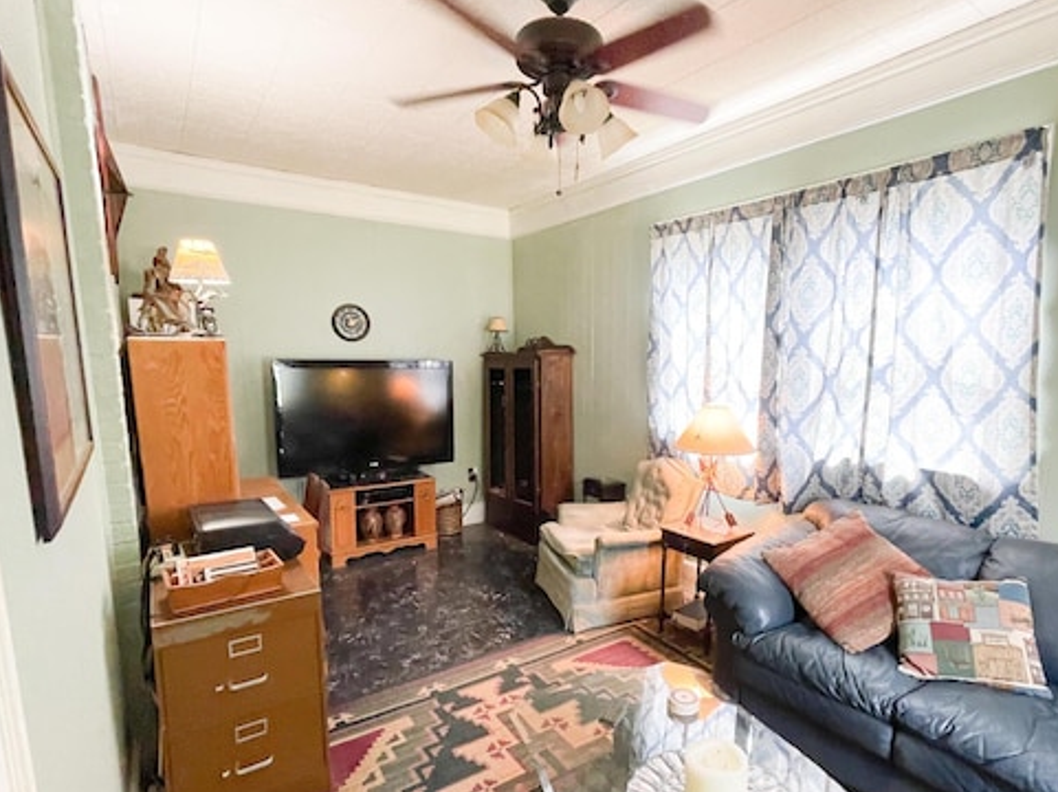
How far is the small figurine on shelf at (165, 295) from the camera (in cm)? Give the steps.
Opposite edges: (165, 247), (163, 333)
Actual size ≈ 37.0 cm
Size in pixels = √((165 - 163)² + (333 - 247)²) = 86 px
Focal length ≈ 570 px
Distance = focal length × actual size / size in pixels = 570 × 37.0 / 86 = 245.2 cm
